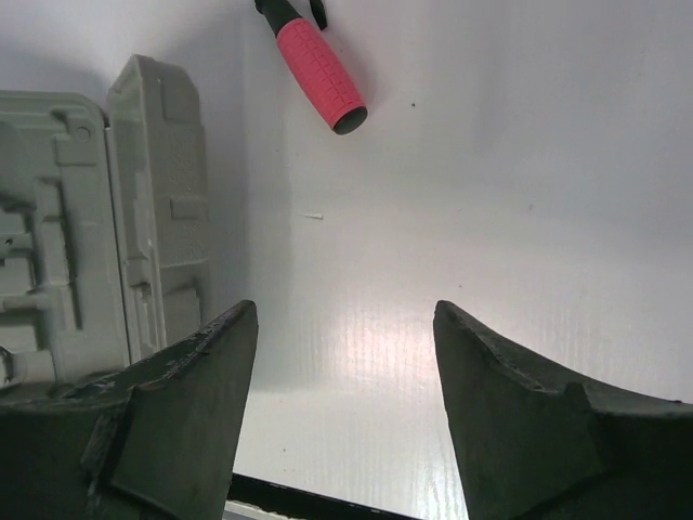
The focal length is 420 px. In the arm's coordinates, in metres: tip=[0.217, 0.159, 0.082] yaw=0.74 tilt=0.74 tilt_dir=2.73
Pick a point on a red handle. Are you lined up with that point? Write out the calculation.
Red handle: pixel (321, 75)
Where the gripper would land if it went straight down: (396, 261)
Offset right in the image ≈ -0.033 m
Offset up in the image ≈ 0.088 m
Image right, in the arm's axes = (cos(yaw), sin(yaw)) = (cos(0.74), sin(0.74)) = (0.738, 0.674)
Image up, in the arm's axes = (-sin(yaw), cos(yaw)) = (-0.674, 0.738)
Move = offset right * image right + offset up * image up = -0.033 * (0.738, 0.674) + 0.088 * (-0.674, 0.738) = (-0.084, 0.043) m
Target = tip + move = (0.217, 0.159) + (-0.084, 0.043) = (0.133, 0.202) m
Length of the move = sqrt((-0.084)^2 + 0.043^2) = 0.094 m
Lined up (within 0.02 m)? 0.094 >= 0.02, so no
